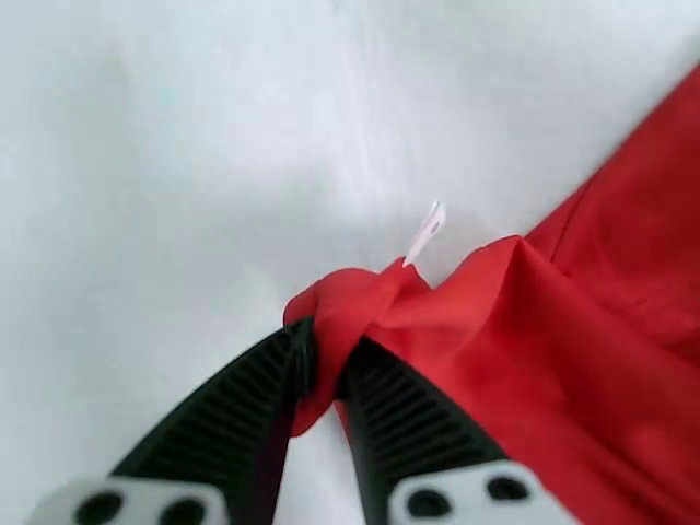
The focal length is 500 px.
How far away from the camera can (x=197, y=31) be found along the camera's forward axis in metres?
0.182

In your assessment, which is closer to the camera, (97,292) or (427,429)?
(427,429)

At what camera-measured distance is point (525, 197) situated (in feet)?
0.561

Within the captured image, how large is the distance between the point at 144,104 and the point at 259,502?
0.155 m

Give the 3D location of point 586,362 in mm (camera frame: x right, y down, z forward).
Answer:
(79, 34, 159)

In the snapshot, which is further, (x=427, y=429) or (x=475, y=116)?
(x=475, y=116)

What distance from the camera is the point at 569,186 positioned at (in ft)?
0.553

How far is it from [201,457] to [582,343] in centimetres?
12.5

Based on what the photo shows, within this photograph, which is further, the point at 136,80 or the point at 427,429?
the point at 136,80

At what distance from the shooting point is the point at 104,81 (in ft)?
0.628

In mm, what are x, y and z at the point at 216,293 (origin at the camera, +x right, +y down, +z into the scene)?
(-49, 15, 197)

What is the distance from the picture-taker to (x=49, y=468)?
0.721ft

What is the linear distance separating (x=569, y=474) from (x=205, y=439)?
134 millimetres

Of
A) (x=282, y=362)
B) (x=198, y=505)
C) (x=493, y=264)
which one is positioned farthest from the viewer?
(x=493, y=264)

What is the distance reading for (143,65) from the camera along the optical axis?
18.8 centimetres

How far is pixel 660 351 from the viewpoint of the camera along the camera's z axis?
155mm

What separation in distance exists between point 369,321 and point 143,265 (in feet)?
0.360

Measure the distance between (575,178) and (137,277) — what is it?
0.167 meters

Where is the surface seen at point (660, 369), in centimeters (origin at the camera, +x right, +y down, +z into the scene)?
(9.9, 3.5, 15.4)

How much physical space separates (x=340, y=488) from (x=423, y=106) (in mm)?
149

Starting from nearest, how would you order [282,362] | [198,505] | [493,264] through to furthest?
[198,505] < [282,362] < [493,264]

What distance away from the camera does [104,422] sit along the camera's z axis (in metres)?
0.212

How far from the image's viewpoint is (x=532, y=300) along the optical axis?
0.529 feet
